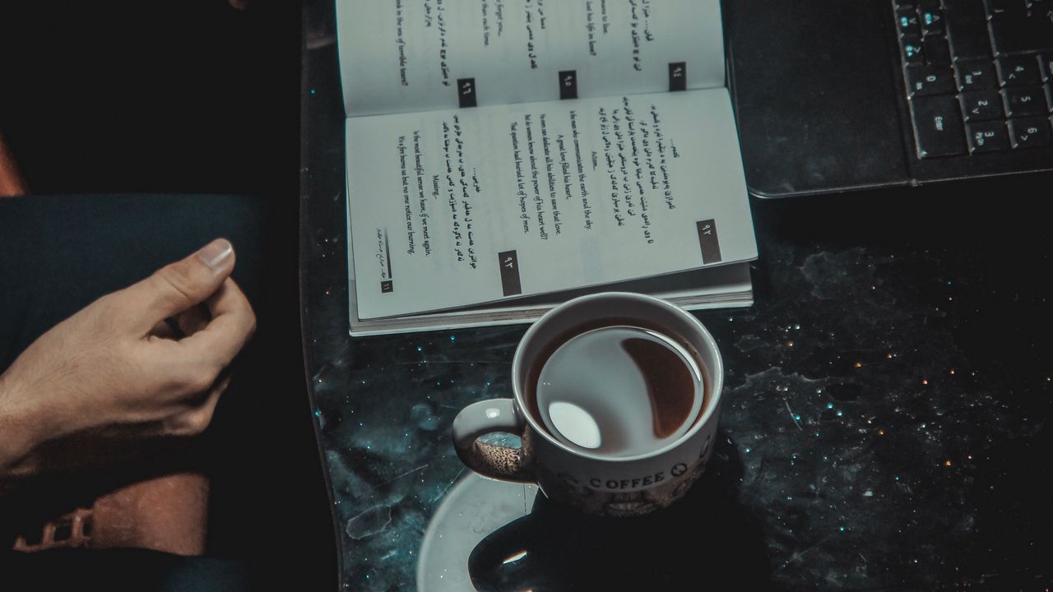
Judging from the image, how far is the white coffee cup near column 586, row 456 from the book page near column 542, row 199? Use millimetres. 184mm.
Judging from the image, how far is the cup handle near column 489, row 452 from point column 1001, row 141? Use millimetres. 293mm.
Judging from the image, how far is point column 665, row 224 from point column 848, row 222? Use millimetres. 93mm.
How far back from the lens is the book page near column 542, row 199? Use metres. 0.587m.
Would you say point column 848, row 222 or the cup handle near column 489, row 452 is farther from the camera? Point column 848, row 222.
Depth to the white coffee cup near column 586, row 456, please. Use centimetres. 44.1cm.
